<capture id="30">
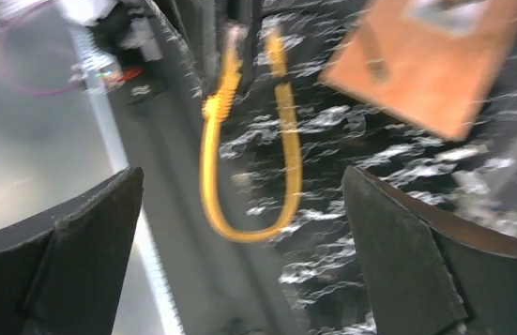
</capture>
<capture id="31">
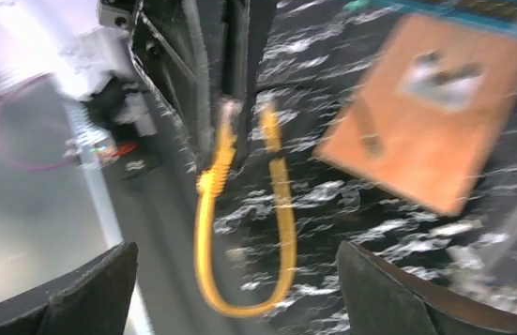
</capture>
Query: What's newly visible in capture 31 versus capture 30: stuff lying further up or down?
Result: Up.
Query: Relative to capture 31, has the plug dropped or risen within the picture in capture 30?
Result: Risen.
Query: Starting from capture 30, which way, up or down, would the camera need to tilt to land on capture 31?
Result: Up.
